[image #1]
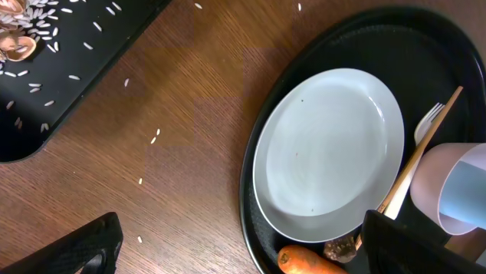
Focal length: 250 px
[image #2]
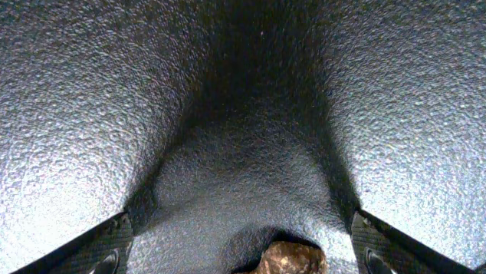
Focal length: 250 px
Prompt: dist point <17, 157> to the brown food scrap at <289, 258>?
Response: 106 millimeters

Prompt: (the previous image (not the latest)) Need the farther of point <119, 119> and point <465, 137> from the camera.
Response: point <465, 137>

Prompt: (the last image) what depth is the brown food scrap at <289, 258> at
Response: 97 millimeters

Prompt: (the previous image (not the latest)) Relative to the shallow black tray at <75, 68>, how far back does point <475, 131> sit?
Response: 156 millimeters

